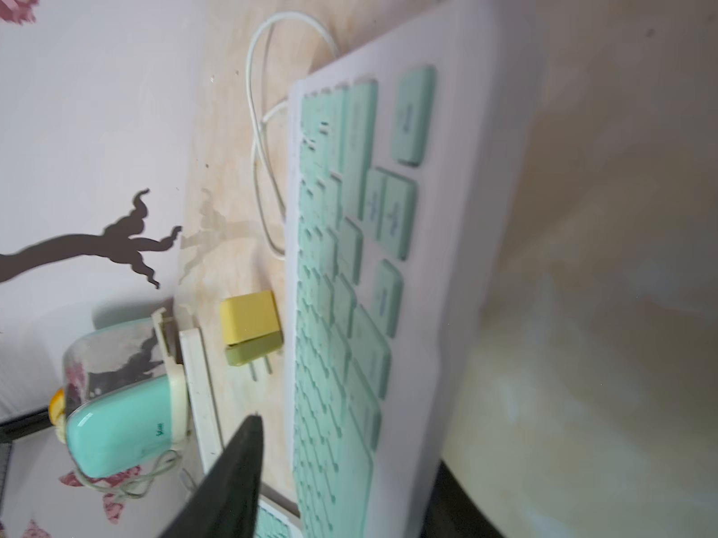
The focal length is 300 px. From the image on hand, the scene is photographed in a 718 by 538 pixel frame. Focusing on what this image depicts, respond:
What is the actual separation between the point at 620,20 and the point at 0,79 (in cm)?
46.9

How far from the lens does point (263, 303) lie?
0.24 metres

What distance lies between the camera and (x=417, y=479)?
0.214 ft

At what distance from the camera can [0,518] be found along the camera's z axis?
60.8 cm

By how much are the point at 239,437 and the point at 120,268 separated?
22.93 inches

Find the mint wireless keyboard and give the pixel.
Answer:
(352,233)

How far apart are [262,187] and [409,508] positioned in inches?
8.79

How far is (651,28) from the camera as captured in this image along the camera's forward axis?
8.0 cm

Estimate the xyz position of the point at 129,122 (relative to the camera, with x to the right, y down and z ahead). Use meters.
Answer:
(-0.289, -0.171, 0.340)

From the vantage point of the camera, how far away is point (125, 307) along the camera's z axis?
1.909 feet

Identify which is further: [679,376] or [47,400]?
[47,400]

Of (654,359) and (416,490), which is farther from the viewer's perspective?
(654,359)

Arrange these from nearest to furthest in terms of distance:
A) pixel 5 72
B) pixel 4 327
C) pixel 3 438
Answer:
pixel 5 72, pixel 4 327, pixel 3 438

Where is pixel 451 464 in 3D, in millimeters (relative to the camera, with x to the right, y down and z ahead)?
(39, 81, 143)

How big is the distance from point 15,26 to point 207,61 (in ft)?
0.55

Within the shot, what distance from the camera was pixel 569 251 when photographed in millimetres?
99

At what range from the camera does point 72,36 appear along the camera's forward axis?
258 millimetres

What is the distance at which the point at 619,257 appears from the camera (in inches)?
3.57
